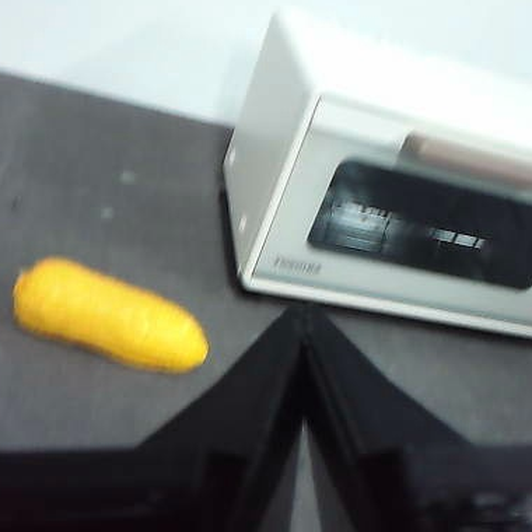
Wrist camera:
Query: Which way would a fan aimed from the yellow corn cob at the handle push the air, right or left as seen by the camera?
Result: Right.
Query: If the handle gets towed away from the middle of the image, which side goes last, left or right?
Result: Left.
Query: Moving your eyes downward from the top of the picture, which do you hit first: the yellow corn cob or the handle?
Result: The handle.
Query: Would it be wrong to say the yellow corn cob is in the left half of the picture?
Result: No.
